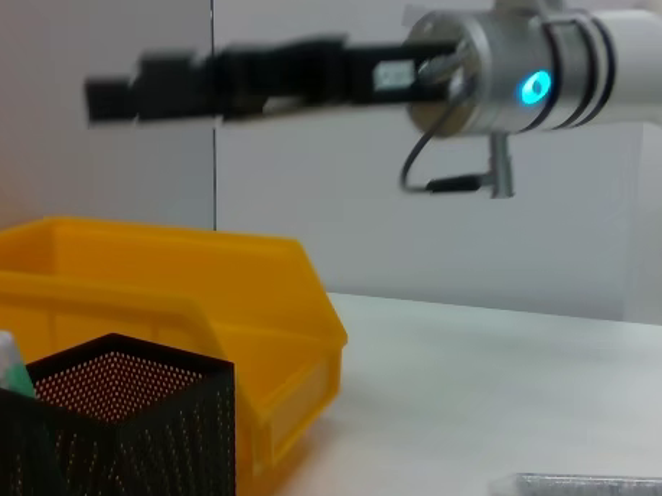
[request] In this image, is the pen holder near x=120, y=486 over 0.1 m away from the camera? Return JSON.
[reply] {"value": true}
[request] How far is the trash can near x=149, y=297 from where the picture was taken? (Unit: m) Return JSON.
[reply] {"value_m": 0.430}
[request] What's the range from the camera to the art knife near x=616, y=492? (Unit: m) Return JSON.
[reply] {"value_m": 0.475}
